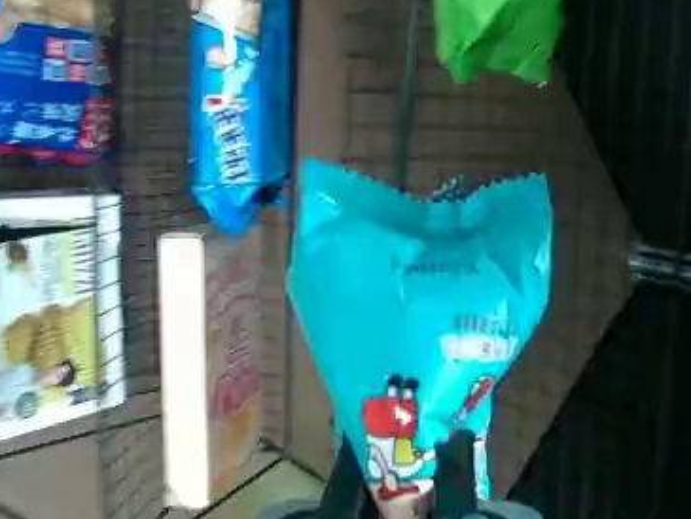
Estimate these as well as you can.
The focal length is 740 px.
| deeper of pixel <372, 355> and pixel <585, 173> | Pixel <585, 173>. |
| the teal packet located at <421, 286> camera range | 133 mm. |
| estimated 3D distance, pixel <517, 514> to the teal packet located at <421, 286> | 42 mm. |
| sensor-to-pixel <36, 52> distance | 478 mm. |
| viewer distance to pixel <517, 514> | 116 mm. |
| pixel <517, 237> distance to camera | 145 mm. |
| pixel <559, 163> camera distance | 882 mm. |
